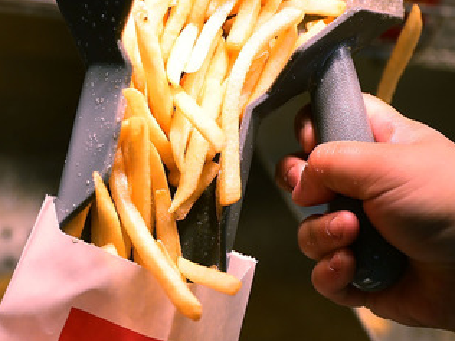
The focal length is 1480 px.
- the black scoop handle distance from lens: 62.2 centimetres
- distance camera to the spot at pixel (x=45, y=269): 56.0 centimetres
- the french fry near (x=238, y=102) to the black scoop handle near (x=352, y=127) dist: 5.3 centimetres
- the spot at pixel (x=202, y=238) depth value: 60.2 centimetres
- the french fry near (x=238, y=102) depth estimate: 60.3 centimetres
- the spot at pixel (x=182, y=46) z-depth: 60.7 centimetres
